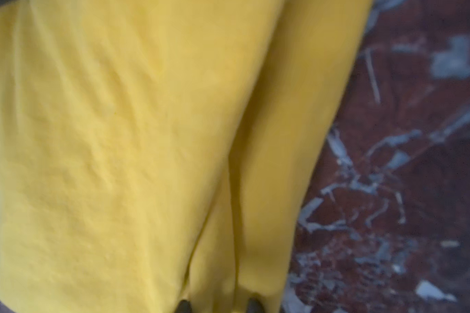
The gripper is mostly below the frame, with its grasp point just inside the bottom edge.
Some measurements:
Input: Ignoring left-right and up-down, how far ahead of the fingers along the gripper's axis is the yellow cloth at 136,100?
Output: 1.2 inches
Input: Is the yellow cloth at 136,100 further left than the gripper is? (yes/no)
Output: yes
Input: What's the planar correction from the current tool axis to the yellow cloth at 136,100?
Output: 1.2 inches to the left and 2.8 inches up
